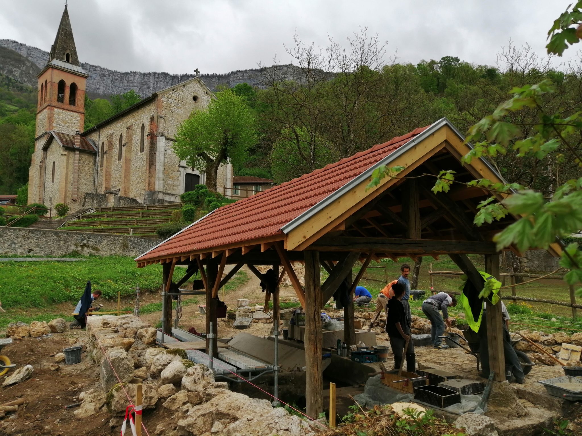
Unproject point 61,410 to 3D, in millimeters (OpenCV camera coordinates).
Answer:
(-3516, 2946, 6527)

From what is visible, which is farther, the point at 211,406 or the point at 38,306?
the point at 38,306

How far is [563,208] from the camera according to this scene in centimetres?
153

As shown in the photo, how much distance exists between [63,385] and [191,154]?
30345 mm

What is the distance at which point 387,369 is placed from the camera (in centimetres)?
811

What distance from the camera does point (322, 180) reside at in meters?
6.55

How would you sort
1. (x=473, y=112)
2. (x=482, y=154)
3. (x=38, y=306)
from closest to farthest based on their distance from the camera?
1. (x=482, y=154)
2. (x=38, y=306)
3. (x=473, y=112)

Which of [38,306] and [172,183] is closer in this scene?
[38,306]

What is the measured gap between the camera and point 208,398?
5.53m

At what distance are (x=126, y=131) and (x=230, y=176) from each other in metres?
11.1

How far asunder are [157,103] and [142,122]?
3.34 metres

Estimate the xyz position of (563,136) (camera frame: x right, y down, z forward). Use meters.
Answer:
(1.70, -0.51, 2.66)

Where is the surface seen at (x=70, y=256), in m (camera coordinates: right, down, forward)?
(-12.49, 2.18, 24.14)

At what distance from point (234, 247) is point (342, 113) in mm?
18265

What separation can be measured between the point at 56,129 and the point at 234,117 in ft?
76.6

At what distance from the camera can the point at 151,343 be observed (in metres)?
9.41

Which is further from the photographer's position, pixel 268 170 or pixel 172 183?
pixel 268 170

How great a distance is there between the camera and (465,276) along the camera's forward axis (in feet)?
15.5

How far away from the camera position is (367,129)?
76.0 ft

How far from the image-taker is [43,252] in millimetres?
23625

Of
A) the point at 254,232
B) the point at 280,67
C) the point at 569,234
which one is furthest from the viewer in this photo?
the point at 280,67

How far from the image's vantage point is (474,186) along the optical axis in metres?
3.14

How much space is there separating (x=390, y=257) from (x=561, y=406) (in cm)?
383
